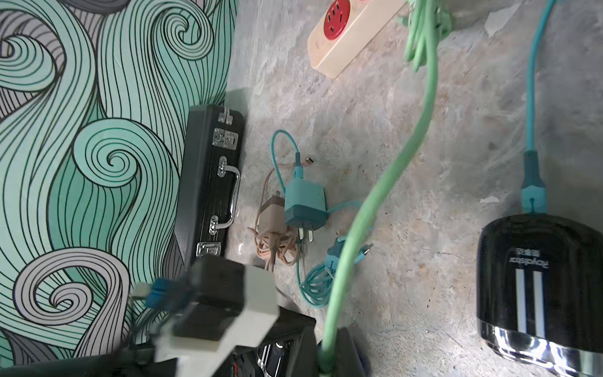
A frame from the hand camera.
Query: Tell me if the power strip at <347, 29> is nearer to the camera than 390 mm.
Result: yes
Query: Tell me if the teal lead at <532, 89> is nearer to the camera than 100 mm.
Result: no
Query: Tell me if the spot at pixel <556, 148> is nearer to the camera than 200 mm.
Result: yes
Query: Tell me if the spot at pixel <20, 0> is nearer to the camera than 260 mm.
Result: no
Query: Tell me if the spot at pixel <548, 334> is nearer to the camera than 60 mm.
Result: no
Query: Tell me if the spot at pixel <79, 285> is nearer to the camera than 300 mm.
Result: no
